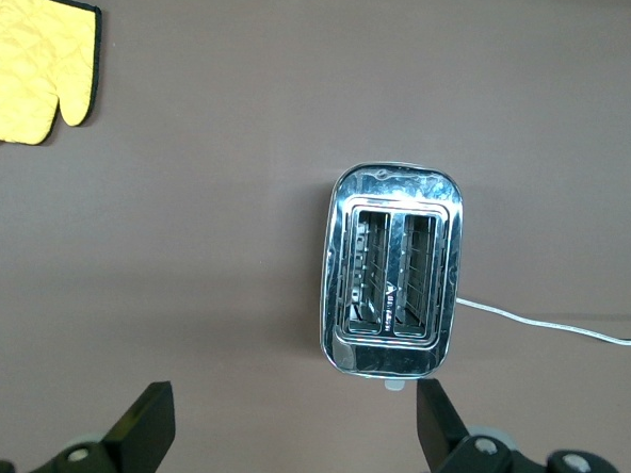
Find the depth of the spot at pixel [345, 232]. Tell me briefly.
46.3 centimeters.
Say which is more distant from the camera: the spot at pixel [392, 172] or the spot at pixel [61, 353]. Tell me briefly.
It would be the spot at pixel [61, 353].
How far does the camera sit from the spot at pixel [41, 65]? Tell me briefly.
63.0 centimeters.
Estimate the distance from the camera to the spot at pixel [208, 237]. Tell me briefly.
Roughly 64.3 centimeters.
Please estimate how far the spot at pixel [392, 172] lies from the spot at pixel [61, 353]. Tell me briefly.
Around 58.6 centimeters.
Tell me the distance from the viewpoint to the spot at pixel [7, 47]. Tell me briefly.
Somewhere near 62.5 centimeters.
What's the 3D distance the spot at pixel [345, 232] to the spot at pixel [7, 47]? Tell me briefly.
About 59.4 centimeters apart.
